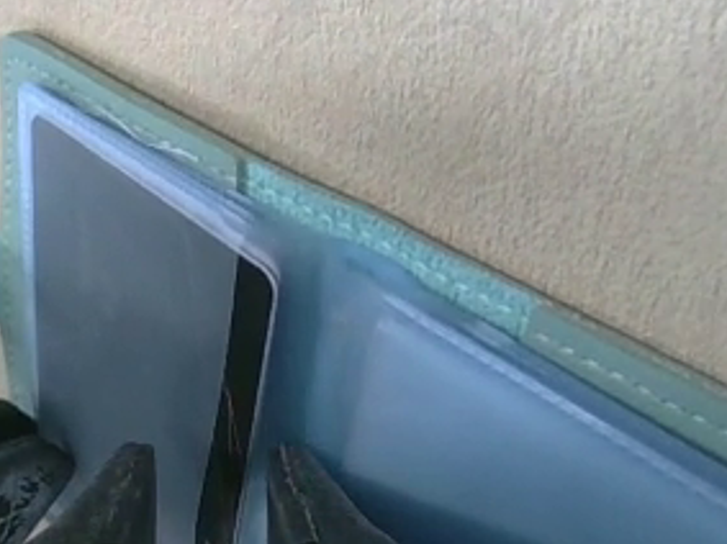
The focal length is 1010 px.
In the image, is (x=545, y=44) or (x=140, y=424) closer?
(x=545, y=44)

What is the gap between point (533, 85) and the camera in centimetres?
11.1

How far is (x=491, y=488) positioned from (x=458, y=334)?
1.9cm

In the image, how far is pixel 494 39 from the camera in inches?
4.42

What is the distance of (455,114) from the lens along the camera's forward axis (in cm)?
11.8

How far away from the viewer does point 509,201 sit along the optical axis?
117 mm

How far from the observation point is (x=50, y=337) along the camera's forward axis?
0.174 meters

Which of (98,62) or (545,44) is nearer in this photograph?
(545,44)

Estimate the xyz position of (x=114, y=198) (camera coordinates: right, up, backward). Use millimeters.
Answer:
(-38, 11, -150)

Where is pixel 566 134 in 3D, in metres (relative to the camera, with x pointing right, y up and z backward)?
(0.021, 0.014, -0.110)

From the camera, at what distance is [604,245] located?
111 millimetres

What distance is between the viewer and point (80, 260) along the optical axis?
16.1 cm

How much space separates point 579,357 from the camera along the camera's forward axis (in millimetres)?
113

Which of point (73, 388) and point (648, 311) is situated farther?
point (73, 388)

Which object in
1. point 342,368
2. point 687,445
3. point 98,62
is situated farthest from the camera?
point 98,62

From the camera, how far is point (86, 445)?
17.8 centimetres

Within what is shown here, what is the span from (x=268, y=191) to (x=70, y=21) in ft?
0.158

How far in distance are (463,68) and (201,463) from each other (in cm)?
7.5

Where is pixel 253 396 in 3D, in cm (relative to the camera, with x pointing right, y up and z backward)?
(-1.6, -1.8, -14.3)

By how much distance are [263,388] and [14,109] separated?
7.0 cm

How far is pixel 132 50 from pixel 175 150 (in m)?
0.017

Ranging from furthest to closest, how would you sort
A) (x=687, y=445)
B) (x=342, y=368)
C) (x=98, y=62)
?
(x=98, y=62), (x=342, y=368), (x=687, y=445)
